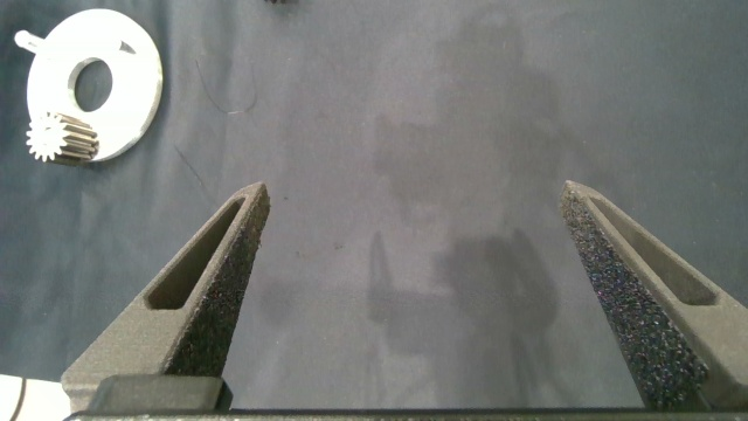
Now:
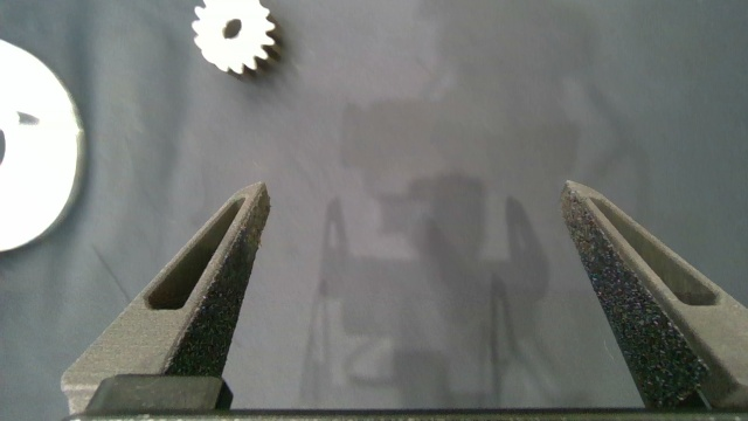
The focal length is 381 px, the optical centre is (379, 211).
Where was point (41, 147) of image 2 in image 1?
[136, 76]
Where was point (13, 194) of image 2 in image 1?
[118, 113]
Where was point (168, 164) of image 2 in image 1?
[226, 70]
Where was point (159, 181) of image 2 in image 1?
[220, 85]
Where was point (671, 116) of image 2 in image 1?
out of view
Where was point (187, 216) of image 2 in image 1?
[242, 105]
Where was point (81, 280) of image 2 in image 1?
[166, 173]
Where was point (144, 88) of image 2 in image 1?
[205, 21]
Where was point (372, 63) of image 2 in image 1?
out of view
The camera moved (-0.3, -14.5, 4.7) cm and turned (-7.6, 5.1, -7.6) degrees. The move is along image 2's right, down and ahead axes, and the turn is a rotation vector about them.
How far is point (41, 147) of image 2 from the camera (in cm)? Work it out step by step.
In image 1: (136, 76)
Lens distortion: small
Corrected for the turn = (136, 76) rotated by (7.6, -5.1, 7.6) degrees = (93, -34)
Shift in y = -34 − 147 = -181 px
Pixels from centre = -34 − 211 = -245 px
Depth = (focal length × move down − pixels from centre × move ahead) / shift = (381 × (-14.5) − (-245) × 4.7) / (-181) = (-5524.5 − (-1151.5)) / (-181) = -4373 / (-181) = 24.2 cm
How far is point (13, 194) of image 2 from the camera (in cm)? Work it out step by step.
In image 1: (118, 113)
Lens distortion: small
Corrected for the turn = (118, 113) rotated by (7.6, -5.1, 7.6) degrees = (70, 7)
Shift in y = 7 − 194 = -187 px
Pixels from centre = 7 − 211 = -204 px
Depth = (focal length × move down − pixels from centre × move ahead) / shift = (381 × (-14.5) − (-204) × 4.7) / (-187) = (-5524.5 − (-958.8)) / (-187) = -4565.7 / (-187) = 24.4 cm
